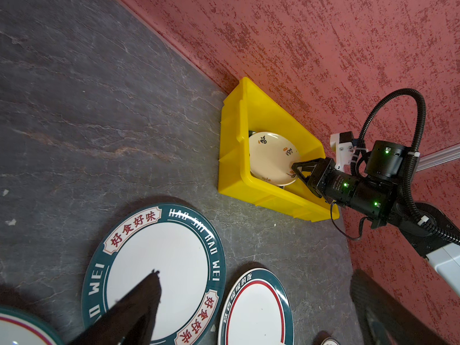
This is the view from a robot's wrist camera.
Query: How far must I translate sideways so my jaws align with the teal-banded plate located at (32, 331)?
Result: Left 18.9 centimeters.
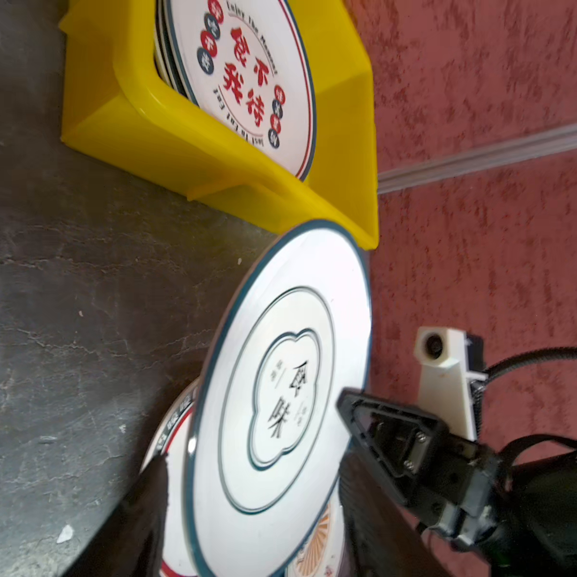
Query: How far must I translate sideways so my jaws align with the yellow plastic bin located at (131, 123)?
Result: Left 6.5 centimeters.
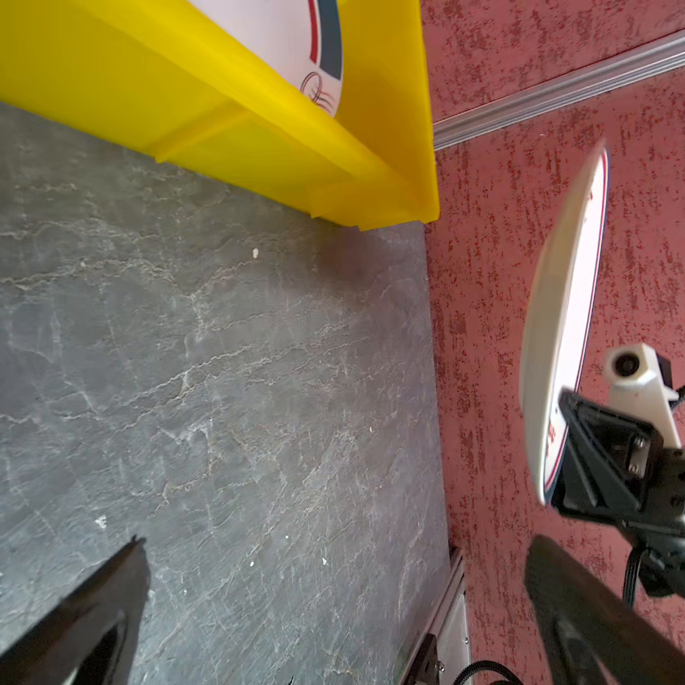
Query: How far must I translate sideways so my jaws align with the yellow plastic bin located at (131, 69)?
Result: Left 7.4 centimeters.
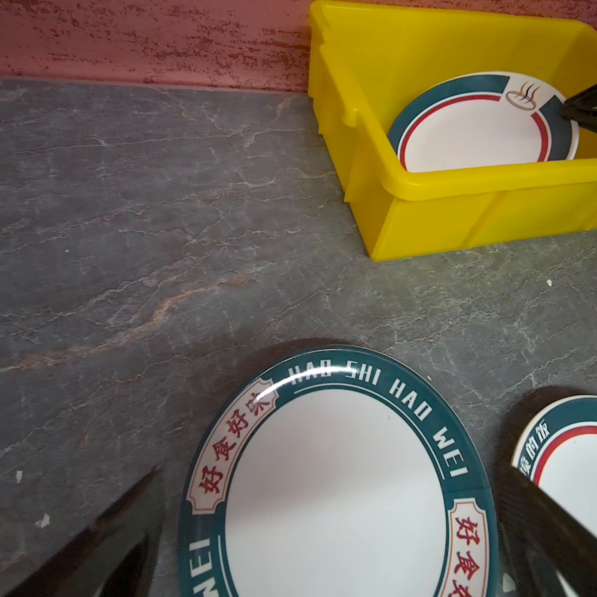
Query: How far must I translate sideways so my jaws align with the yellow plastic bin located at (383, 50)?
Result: Right 5.4 centimeters.
